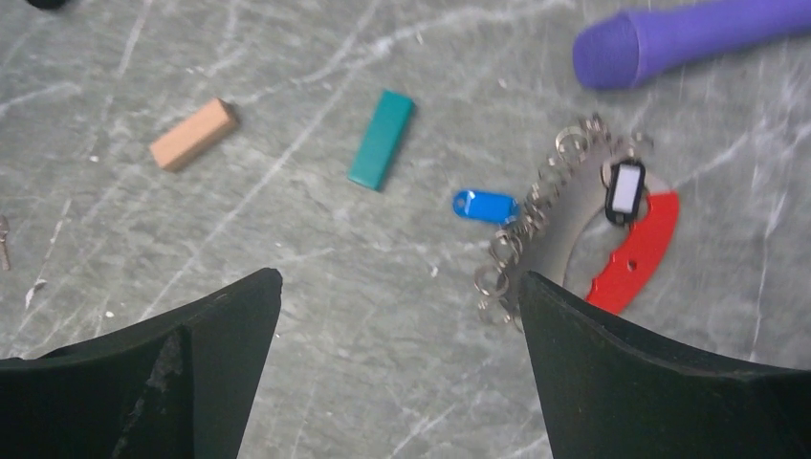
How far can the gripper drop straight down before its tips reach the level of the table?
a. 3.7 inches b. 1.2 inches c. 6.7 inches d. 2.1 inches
c
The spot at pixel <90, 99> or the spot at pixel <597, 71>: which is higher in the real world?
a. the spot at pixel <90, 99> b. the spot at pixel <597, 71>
b
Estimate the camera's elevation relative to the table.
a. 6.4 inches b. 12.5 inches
b
